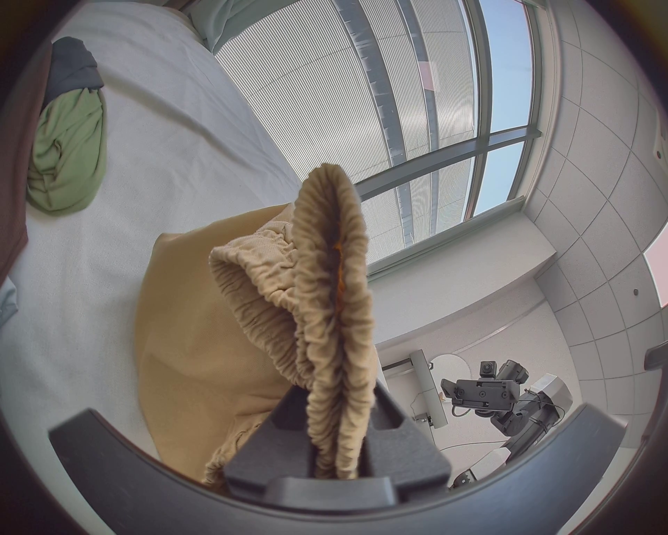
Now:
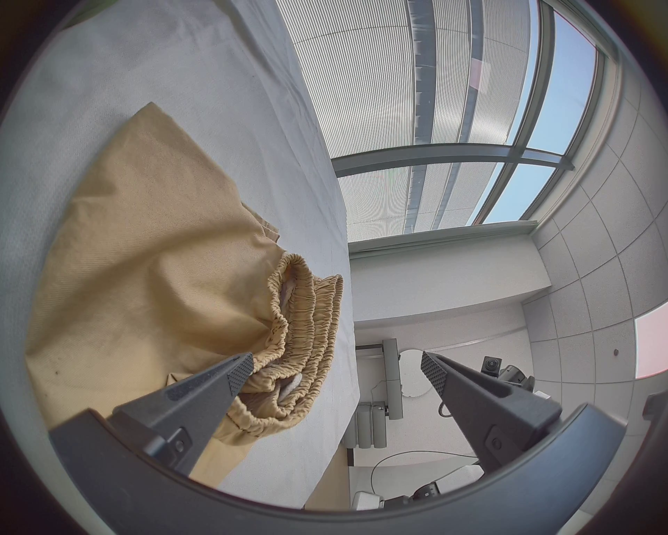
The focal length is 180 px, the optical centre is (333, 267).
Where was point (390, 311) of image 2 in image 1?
[410, 323]
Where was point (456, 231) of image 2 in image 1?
[453, 230]
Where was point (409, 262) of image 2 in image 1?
[416, 272]
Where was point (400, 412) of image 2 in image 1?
[444, 419]
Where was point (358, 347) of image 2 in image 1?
[386, 367]
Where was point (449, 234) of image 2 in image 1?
[447, 236]
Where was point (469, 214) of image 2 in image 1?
[461, 207]
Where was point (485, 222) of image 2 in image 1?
[476, 212]
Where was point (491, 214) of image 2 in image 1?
[481, 204]
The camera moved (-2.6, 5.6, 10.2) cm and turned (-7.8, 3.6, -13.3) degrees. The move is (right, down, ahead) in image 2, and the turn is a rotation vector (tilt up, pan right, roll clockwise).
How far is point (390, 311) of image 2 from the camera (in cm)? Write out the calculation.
In image 1: (410, 323)
Lens distortion: small
Without the rotation = (410, 323) rotated by (7.8, -3.6, 13.3) degrees = (383, 310)
Parallax in x = 383 - 390 = -7 px, too small to triangulate
Depth ~ 189.4 cm
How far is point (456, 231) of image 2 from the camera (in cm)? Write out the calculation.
In image 1: (453, 230)
Lens distortion: too large to triangulate
Depth ~ 182.3 cm
